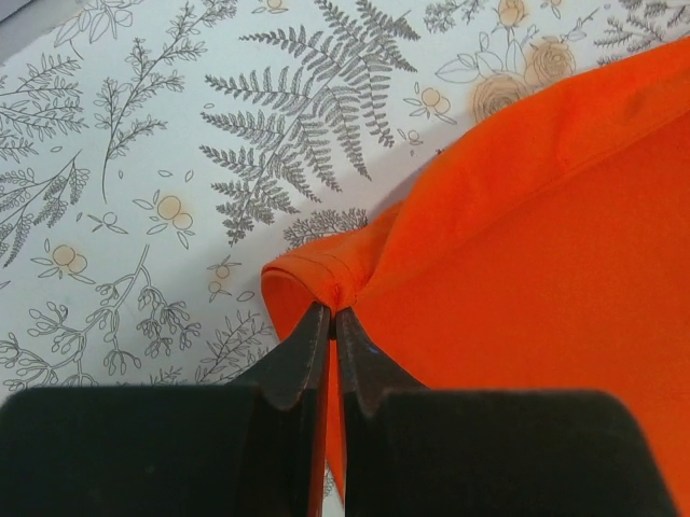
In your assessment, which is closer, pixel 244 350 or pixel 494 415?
pixel 494 415

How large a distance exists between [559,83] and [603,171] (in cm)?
6.1

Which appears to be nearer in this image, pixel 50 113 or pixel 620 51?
pixel 50 113

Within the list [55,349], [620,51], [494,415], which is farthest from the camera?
[620,51]

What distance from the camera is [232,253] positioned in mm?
223

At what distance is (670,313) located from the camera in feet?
0.827

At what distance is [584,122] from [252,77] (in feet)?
0.596

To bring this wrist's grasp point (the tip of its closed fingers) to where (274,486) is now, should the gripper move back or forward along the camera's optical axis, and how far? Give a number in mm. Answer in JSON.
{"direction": "back", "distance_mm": 106}

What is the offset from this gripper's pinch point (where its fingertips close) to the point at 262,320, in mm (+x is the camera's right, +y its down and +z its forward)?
(-38, 13, 76)

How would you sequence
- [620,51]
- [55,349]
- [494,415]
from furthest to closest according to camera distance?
1. [620,51]
2. [55,349]
3. [494,415]

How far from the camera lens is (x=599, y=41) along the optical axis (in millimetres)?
250

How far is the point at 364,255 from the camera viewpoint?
16.4 centimetres

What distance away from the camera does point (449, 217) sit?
0.207 m

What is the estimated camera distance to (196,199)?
0.727ft

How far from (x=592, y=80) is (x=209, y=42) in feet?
0.679

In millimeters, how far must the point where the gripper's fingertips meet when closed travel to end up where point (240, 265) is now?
91

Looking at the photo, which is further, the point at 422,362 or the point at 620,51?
the point at 620,51

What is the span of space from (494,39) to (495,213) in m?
0.105

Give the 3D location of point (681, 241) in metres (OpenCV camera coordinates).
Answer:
(0.212, -0.013, 0.256)

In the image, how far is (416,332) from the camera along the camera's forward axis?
0.747 feet

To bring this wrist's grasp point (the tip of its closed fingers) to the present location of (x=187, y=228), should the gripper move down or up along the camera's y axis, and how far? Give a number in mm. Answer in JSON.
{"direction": "up", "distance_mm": 35}

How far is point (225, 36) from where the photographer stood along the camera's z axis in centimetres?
22.4

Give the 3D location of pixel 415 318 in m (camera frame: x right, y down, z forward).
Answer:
(0.042, 0.030, 0.227)

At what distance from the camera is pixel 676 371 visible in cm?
24.6

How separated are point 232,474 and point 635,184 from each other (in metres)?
0.295

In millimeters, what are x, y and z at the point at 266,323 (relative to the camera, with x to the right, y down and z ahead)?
(-37, 33, 225)

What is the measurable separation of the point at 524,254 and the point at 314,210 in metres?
0.122
